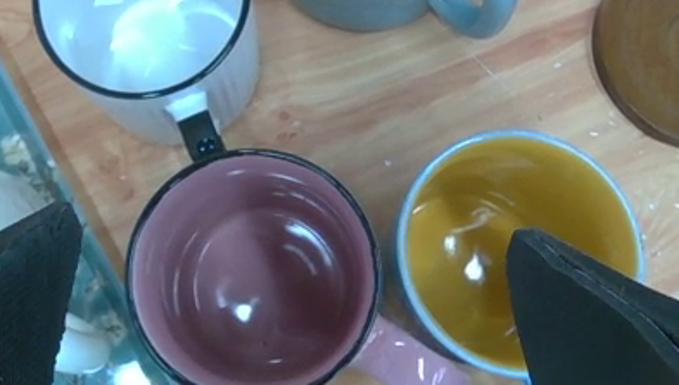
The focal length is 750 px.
Looking at the point at (145, 294) and the point at (218, 11), the camera sits closer to the point at (145, 294).
Of the two, the point at (626, 6) and the point at (474, 346), the farther is the point at (626, 6).
The distance between the camera and the point at (391, 287) comes out to 33.1 cm.
